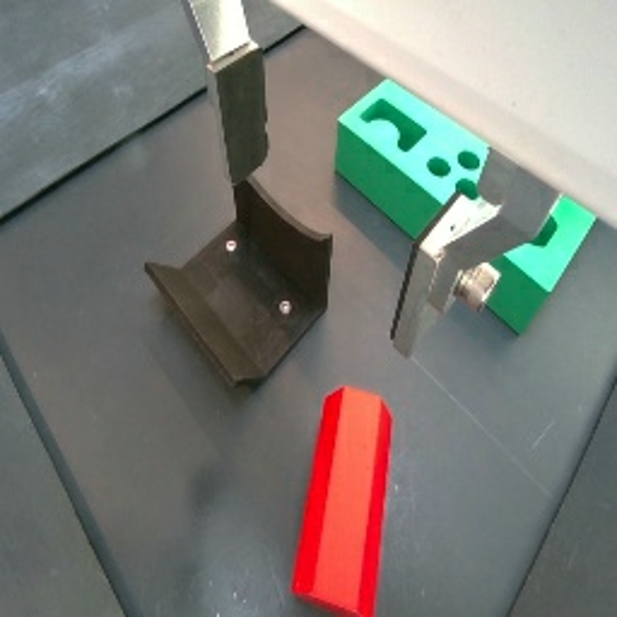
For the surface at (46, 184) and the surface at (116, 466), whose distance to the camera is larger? surface at (46, 184)
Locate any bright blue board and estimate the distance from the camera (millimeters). no bright blue board in view
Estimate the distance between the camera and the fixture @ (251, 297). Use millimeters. 341
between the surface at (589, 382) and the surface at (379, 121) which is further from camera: surface at (379, 121)
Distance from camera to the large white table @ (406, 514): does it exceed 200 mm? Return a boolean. large white table not found
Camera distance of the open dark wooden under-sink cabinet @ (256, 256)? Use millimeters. not in the image
